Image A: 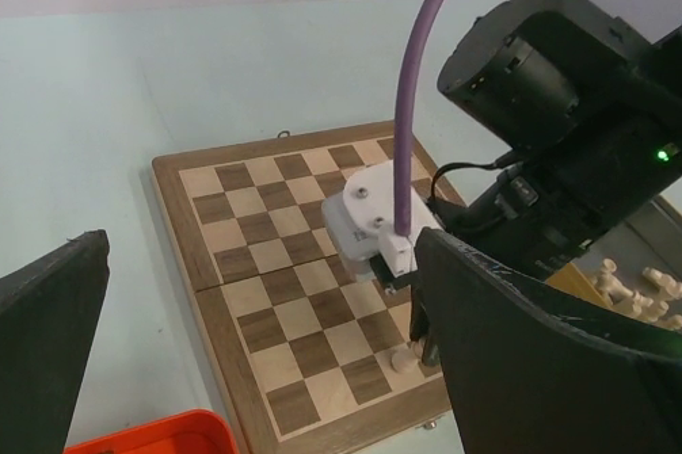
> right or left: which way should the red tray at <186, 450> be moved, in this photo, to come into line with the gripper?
right
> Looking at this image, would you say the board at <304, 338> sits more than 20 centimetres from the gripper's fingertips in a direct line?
yes
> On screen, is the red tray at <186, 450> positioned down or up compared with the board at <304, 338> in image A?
down
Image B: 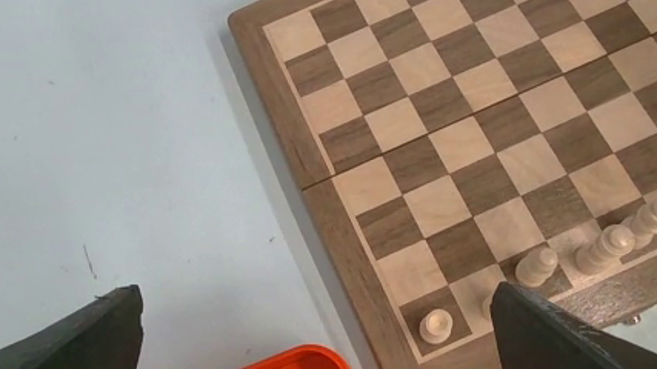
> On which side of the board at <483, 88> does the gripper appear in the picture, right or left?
left
